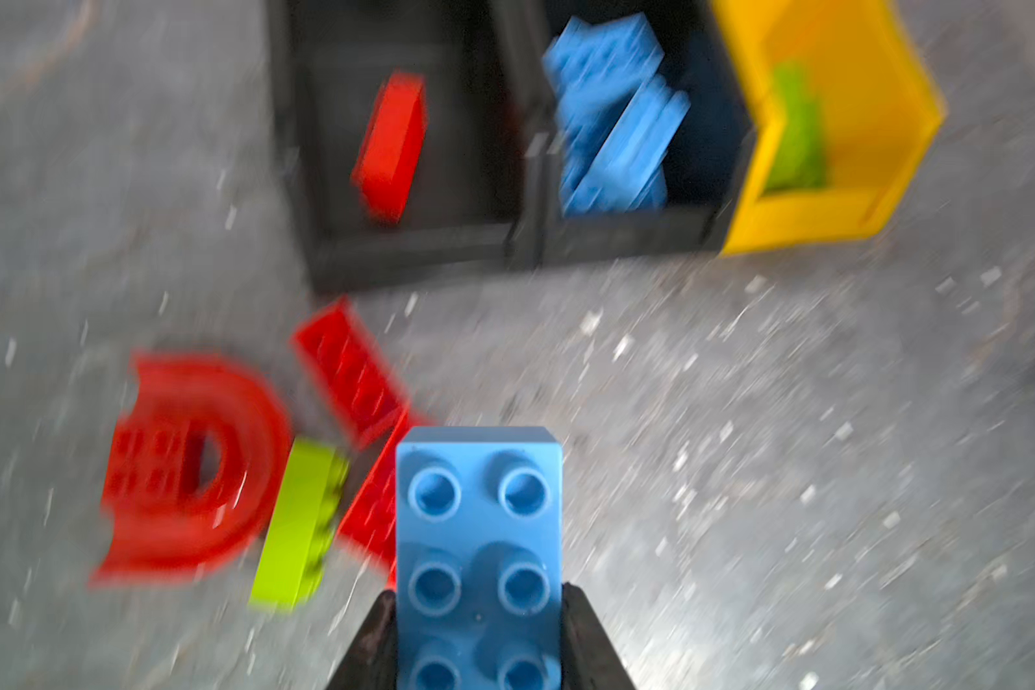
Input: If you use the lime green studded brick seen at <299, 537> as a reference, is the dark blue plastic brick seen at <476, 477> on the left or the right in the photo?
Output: right
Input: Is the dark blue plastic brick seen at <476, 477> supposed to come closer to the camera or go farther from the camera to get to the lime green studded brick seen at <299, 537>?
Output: farther
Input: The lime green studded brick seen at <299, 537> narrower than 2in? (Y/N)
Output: Y.
